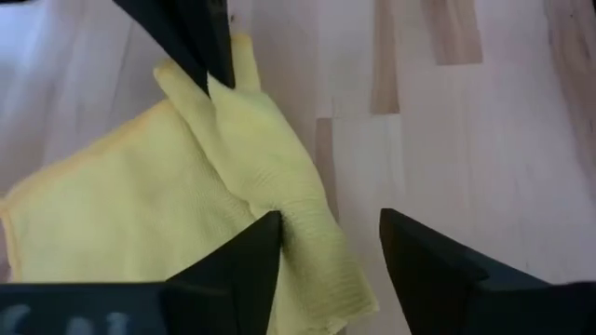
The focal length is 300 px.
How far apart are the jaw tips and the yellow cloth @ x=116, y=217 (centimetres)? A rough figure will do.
12 cm
